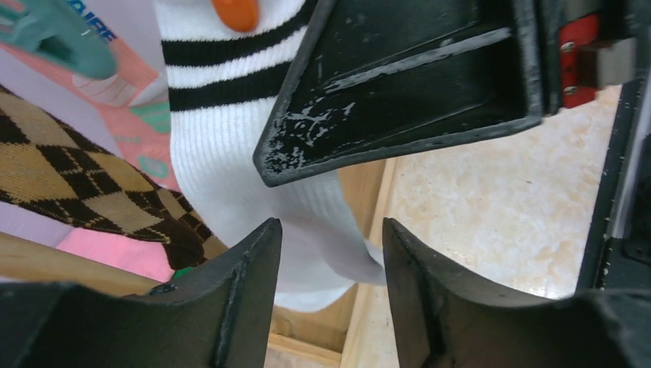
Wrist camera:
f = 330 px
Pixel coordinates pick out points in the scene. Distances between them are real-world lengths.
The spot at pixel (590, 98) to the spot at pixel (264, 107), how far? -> 9.4 cm.
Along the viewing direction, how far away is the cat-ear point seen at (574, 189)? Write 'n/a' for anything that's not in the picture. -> n/a
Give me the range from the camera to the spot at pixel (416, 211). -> 49.3 cm.
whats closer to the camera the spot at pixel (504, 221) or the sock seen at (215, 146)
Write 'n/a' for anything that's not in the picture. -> The sock seen at (215, 146).
